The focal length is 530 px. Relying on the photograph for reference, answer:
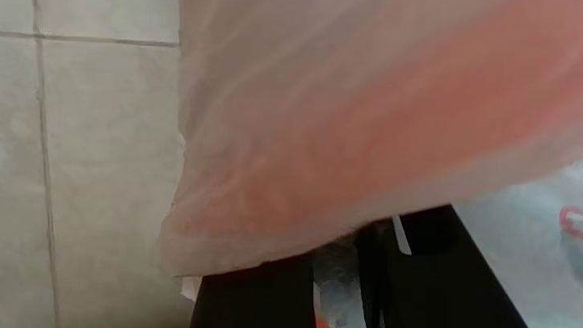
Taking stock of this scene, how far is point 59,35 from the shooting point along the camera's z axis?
0.331 m

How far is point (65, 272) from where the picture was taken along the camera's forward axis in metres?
0.438

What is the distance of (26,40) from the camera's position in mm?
327

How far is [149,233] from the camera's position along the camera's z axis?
438mm

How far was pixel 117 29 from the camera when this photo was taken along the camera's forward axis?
13.34 inches

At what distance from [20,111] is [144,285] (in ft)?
0.629

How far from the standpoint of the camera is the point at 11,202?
15.34 inches

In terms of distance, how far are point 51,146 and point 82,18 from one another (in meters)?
0.101

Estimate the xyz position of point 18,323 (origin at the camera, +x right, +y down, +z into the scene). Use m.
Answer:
(-0.238, 0.138, 0.455)

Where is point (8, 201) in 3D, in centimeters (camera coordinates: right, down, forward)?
(-21.3, 2.8, 38.8)

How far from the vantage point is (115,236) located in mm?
431

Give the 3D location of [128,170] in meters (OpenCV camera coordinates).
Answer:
(-0.126, 0.005, 0.401)

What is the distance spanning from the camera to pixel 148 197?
0.418 m

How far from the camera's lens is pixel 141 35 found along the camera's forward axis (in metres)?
0.345
